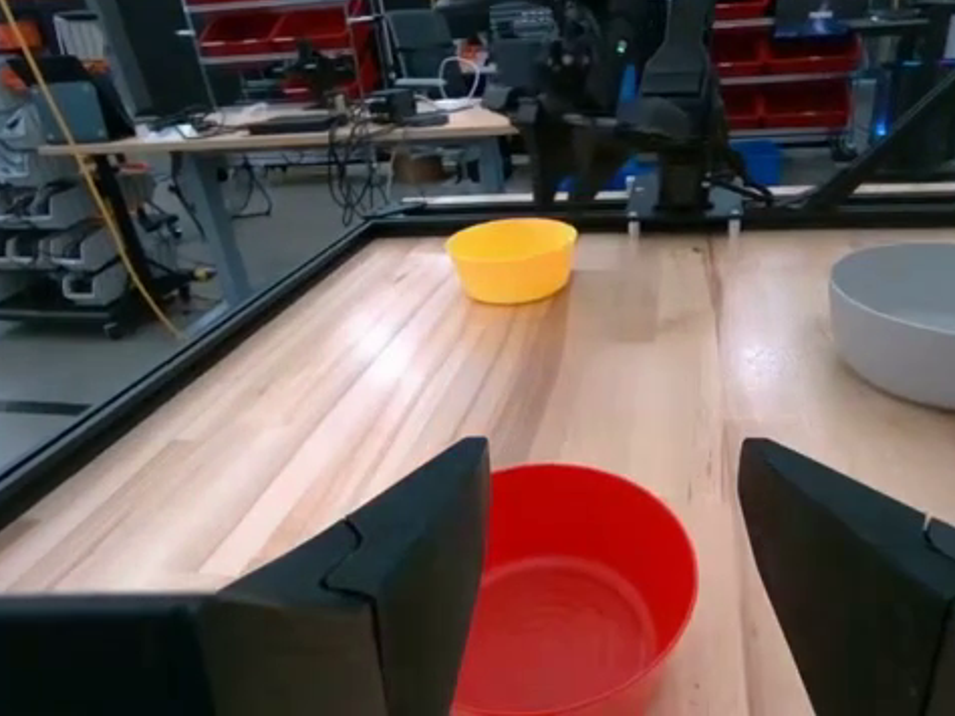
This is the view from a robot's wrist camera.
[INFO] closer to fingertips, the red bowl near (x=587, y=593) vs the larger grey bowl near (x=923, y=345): red bowl
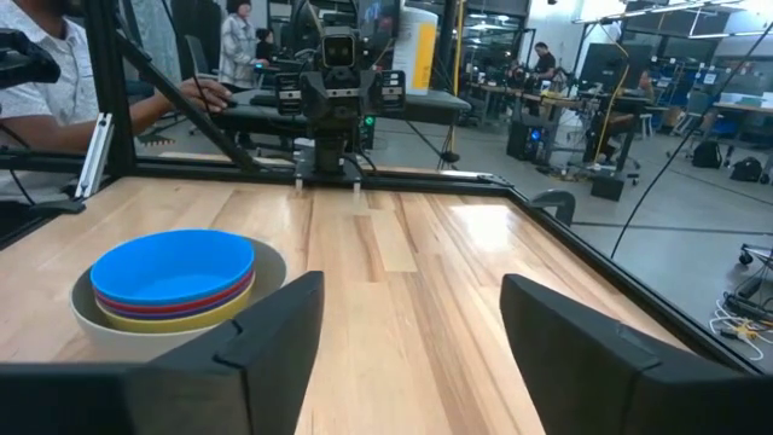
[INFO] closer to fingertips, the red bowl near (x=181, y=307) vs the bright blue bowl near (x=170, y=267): red bowl
